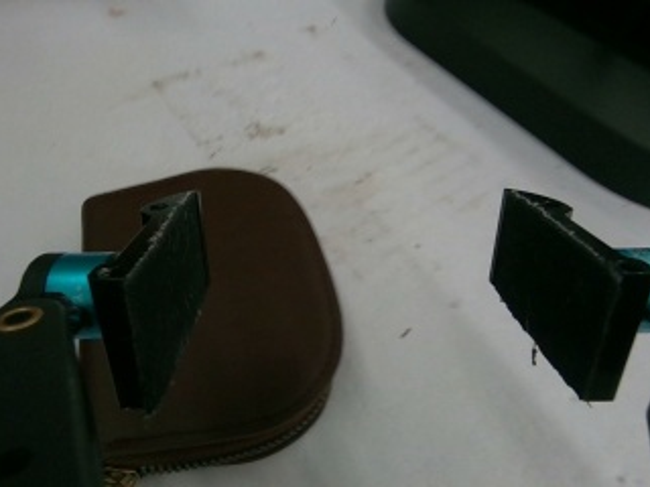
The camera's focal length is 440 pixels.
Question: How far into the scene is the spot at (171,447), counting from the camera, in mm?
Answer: 131

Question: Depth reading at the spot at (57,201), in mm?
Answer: 201

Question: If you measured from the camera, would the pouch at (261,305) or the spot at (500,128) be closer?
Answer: pouch at (261,305)

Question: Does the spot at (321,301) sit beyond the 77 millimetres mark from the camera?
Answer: Yes.

